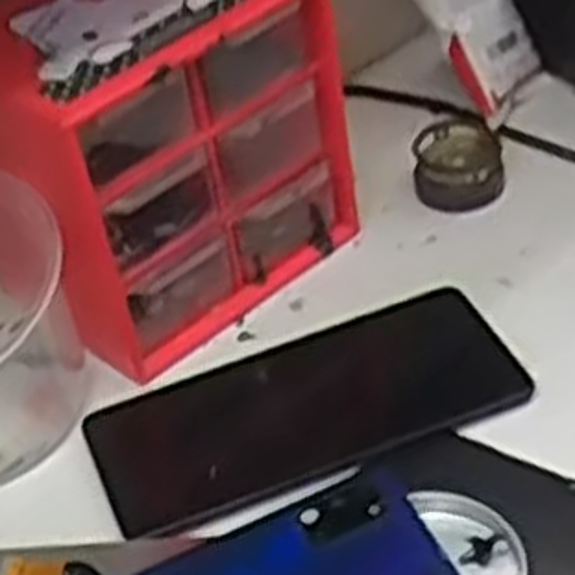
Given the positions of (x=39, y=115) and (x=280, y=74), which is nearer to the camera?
(x=39, y=115)

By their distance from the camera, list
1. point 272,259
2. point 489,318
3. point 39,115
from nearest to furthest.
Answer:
point 39,115, point 489,318, point 272,259

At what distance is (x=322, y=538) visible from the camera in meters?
0.42

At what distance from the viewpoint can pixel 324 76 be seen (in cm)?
53.2

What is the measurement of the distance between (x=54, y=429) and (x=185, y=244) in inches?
3.47

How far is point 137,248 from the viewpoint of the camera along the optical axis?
20.17 inches

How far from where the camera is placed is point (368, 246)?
56.8 cm

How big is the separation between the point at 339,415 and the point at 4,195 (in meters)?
0.20

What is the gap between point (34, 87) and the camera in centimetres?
46.8

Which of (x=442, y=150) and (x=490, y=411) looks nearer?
(x=490, y=411)

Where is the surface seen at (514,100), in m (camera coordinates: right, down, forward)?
(0.108, -0.088, 0.632)

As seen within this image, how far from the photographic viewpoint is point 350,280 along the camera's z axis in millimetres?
550

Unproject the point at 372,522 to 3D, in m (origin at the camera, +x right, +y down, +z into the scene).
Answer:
(0.028, 0.076, 0.421)

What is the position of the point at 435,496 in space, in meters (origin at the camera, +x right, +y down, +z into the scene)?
(0.049, 0.069, 0.430)

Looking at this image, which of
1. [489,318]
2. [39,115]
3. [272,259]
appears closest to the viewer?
[39,115]

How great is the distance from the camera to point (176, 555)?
1.431 feet

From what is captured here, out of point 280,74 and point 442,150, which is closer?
point 280,74

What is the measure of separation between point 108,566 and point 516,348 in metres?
0.17

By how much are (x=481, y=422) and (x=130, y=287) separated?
14.3 centimetres

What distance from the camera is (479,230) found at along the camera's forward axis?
562 mm

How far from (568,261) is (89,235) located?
0.20m

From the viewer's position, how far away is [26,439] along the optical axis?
50.1 cm

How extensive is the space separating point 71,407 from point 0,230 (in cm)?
8.2
